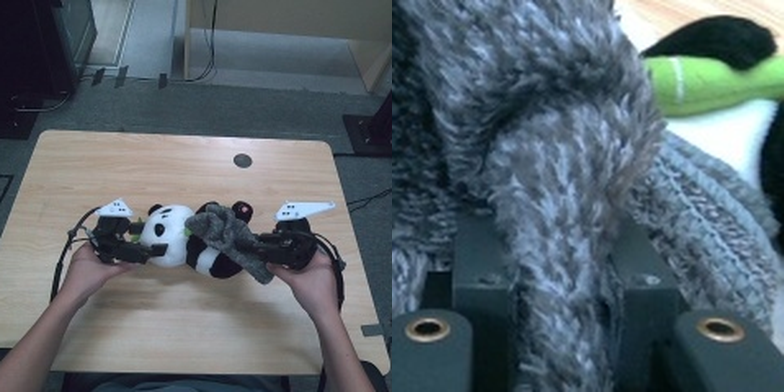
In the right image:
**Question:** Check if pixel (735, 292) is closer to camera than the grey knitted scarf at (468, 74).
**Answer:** No

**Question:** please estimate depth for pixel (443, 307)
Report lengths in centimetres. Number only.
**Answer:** 7.8

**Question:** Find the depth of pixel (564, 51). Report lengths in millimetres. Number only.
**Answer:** 82

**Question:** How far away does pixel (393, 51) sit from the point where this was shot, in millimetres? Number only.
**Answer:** 83

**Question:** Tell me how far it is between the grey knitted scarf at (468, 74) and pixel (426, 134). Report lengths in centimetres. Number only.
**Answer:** 1.5

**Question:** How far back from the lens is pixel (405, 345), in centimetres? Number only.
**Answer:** 6.4

